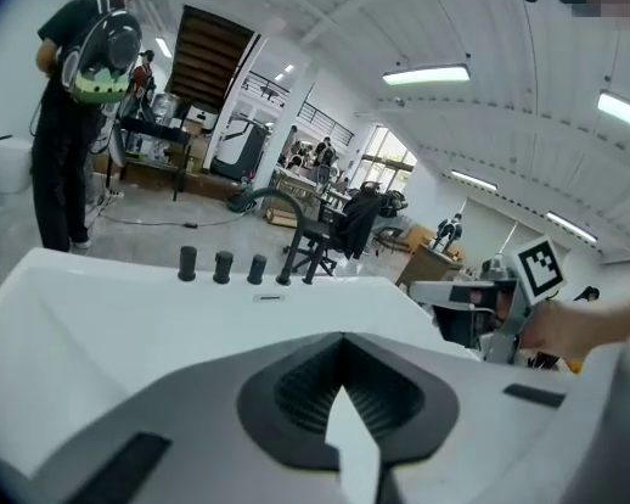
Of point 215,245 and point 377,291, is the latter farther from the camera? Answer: Nope.
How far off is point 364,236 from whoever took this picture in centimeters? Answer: 161 cm.
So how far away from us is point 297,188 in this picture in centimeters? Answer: 258 cm.
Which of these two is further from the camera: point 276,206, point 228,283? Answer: Point 276,206.
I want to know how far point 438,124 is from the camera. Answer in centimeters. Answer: 238 cm.
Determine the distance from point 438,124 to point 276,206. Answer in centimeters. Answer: 313 cm.
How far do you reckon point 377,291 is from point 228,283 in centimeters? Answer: 63 cm.
